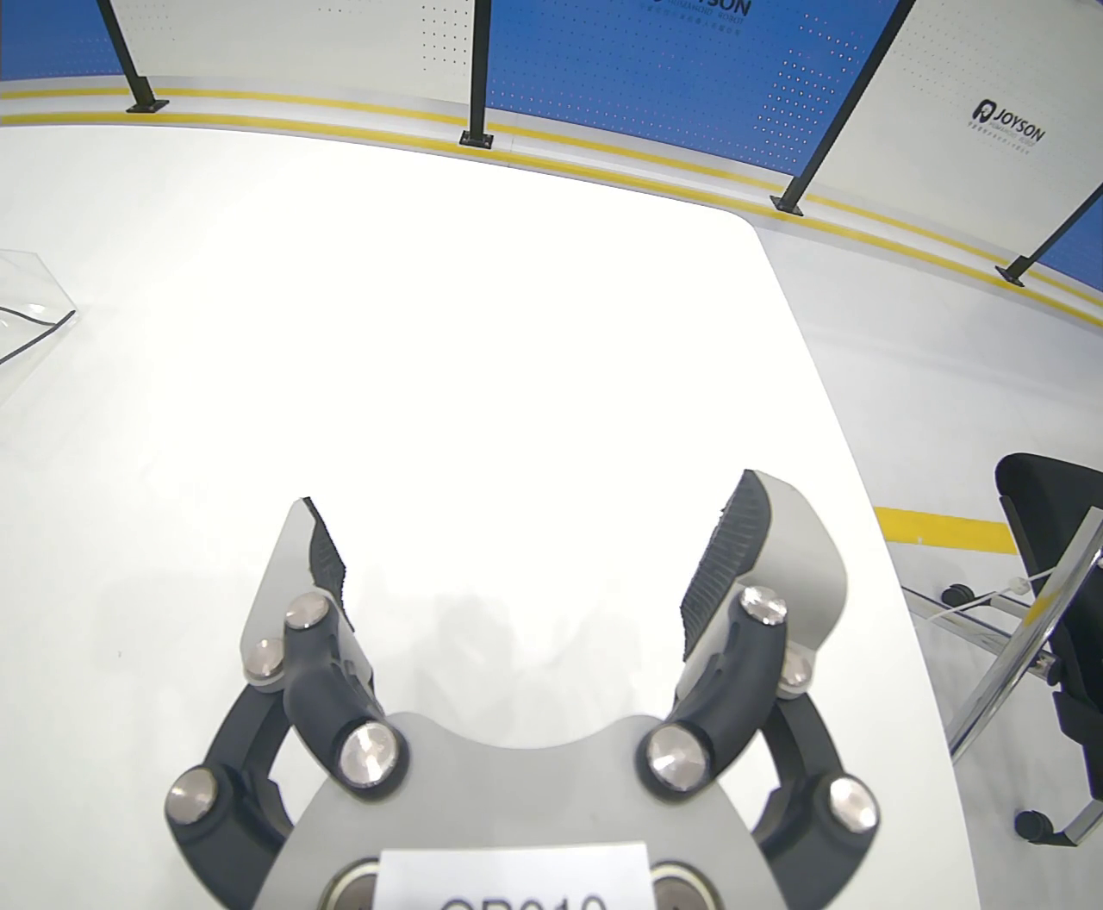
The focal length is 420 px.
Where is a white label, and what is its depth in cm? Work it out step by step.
Pixel: (603, 876)
Opposite edges: (378, 876), (650, 876)
Size in the image = 650 − 378 = 272 px
Actual size ≈ 3.2 cm
Depth = focal length × actual size / size in the image = 420 × 3.2 / 272 = 4.9 cm
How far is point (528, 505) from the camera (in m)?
0.225
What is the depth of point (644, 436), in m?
0.266
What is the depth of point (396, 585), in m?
0.190
